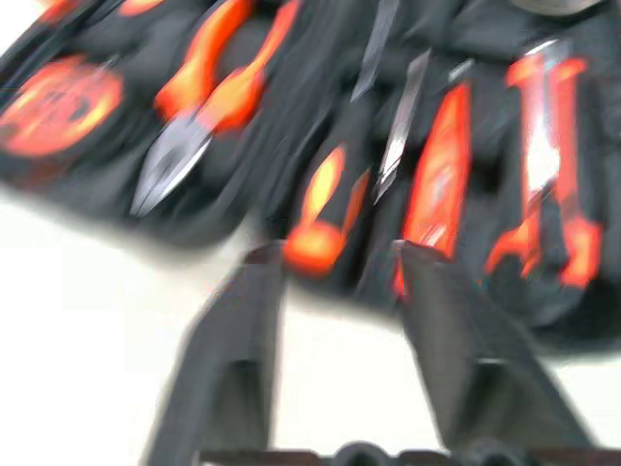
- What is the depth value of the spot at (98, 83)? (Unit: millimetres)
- About 170 millimetres
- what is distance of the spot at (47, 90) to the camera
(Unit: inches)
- About 6.6 inches
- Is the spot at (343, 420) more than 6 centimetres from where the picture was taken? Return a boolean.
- True
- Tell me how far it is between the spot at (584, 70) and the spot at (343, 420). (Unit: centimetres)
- About 19.1 centimetres
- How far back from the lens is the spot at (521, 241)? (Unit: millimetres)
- About 142 millimetres
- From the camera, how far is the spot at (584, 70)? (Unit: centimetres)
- About 17.9 centimetres
